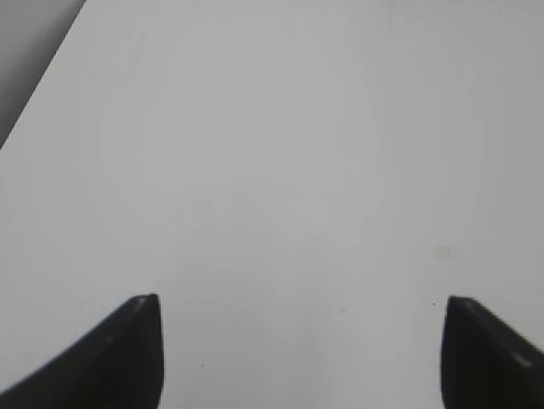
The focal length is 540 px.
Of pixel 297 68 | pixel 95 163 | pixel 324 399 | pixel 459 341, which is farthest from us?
pixel 297 68

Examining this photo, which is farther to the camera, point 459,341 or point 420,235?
point 420,235

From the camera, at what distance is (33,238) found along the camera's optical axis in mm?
443

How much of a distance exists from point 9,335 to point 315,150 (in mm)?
285

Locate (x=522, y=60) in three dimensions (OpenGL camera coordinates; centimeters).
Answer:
(27.1, 15.6, -57.8)

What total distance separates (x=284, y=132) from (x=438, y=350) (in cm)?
24.5

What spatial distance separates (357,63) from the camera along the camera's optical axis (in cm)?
58.3

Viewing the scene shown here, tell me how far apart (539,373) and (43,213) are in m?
0.442

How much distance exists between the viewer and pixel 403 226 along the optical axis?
43.6 centimetres

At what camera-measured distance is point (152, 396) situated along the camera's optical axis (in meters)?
0.115

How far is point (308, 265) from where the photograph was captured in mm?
415

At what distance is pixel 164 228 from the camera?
445 mm

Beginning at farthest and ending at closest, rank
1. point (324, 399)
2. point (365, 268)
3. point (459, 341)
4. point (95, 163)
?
point (95, 163) > point (365, 268) > point (324, 399) > point (459, 341)

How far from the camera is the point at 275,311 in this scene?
1.280ft

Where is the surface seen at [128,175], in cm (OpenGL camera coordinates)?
(-12.7, 2.6, -48.5)

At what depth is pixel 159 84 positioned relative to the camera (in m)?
0.571

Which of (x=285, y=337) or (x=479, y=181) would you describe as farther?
(x=479, y=181)

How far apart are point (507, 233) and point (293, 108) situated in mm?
231

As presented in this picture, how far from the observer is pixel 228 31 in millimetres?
634

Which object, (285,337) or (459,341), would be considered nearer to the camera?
(459,341)

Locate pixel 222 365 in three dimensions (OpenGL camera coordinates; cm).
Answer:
(-3.2, -10.7, -36.5)

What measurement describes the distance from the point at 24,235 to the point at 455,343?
411mm

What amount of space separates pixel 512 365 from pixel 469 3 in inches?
26.09
